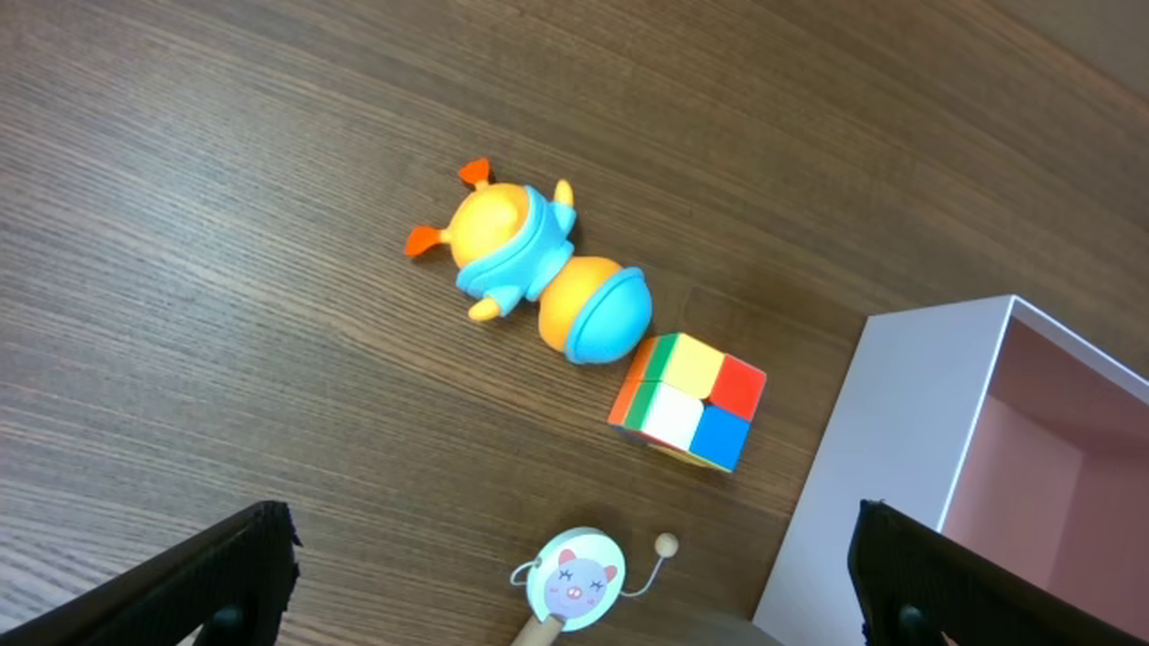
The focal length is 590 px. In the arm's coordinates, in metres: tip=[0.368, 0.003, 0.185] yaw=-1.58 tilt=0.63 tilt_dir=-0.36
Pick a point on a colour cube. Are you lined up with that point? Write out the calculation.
Colour cube: at (684, 410)
Going straight down, the gripper lands at: (473, 442)
Error right in the picture ~ 0.090 m
Error up in the picture ~ 0.017 m
Picture right, in the arm's axes = (cos(yaw), sin(yaw)) = (cos(-1.58), sin(-1.58)) = (-0.009, -1.000)
Picture up, in the arm's axes = (-sin(yaw), cos(yaw)) = (1.000, -0.009)
Move = error right * picture right + error up * picture up = 0.090 * (-0.009, -1.000) + 0.017 * (1.000, -0.009) = (0.016, -0.090) m
Goal = tip + move = (0.368, 0.003) + (0.016, -0.090) = (0.384, -0.087) m
Distance to move = sqrt(0.016**2 + (-0.090)**2) = 0.091 m
Lined up (within 0.02 m)? 0.091 >= 0.02, so no
